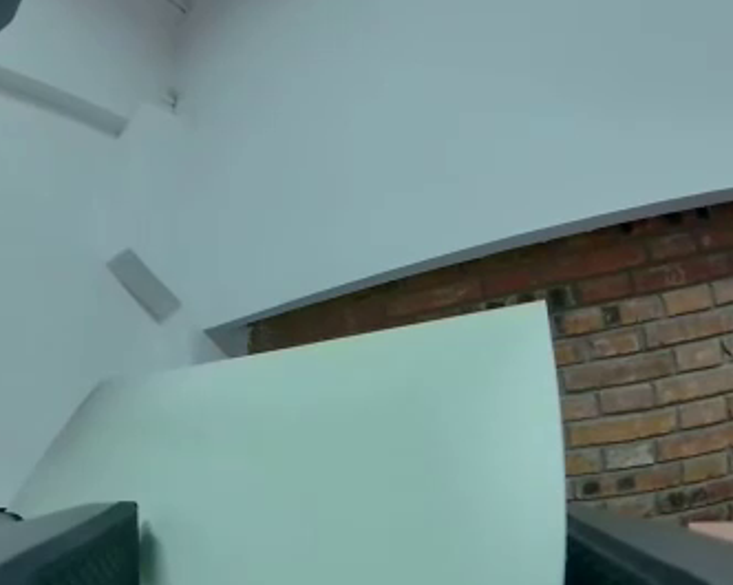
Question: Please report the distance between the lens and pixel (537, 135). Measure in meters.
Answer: 0.614 m.

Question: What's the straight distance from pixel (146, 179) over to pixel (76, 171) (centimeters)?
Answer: 22.7 cm.

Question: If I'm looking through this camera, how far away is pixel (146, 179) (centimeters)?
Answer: 88.0 cm.

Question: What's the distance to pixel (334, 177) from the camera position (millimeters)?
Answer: 783 mm.

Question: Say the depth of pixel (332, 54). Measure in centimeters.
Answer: 85.6 cm.

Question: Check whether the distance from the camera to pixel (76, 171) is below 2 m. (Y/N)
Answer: Y.

